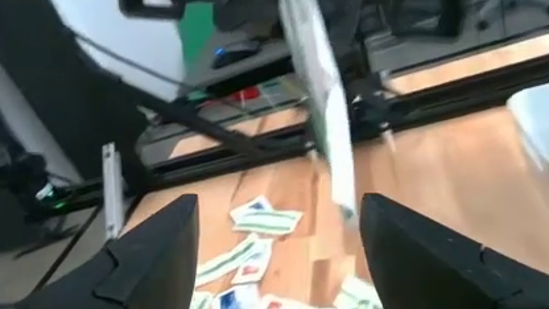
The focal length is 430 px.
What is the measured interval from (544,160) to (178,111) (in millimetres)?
474

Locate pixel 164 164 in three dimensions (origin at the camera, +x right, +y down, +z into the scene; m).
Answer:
(-0.198, 0.017, 0.756)

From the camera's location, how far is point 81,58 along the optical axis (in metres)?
0.603

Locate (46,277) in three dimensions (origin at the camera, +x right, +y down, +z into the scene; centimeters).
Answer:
(-128.0, 69.3, 233.4)

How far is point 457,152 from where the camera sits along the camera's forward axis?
52.0cm

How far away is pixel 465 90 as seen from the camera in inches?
23.99

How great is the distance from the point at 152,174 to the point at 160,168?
0.035 meters

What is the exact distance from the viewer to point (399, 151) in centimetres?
56.5

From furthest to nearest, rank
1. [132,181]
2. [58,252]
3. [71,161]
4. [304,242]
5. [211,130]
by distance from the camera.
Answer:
[71,161] > [58,252] > [132,181] > [211,130] > [304,242]

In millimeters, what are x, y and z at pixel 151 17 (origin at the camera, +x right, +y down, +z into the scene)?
(-70, -78, 235)

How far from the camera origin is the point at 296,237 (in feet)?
1.612

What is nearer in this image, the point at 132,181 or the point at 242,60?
the point at 132,181

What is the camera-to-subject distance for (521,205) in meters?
0.417

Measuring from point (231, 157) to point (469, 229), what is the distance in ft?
1.237

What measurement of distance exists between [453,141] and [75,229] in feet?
9.185

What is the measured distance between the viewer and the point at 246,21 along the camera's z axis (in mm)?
201

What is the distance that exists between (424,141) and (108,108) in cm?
46.0

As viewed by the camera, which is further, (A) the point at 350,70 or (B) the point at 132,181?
(B) the point at 132,181

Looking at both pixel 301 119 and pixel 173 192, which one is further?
pixel 301 119

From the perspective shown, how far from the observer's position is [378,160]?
56.4 cm

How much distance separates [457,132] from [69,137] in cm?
265.5

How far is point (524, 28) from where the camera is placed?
2.643m

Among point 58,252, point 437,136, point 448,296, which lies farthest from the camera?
point 58,252
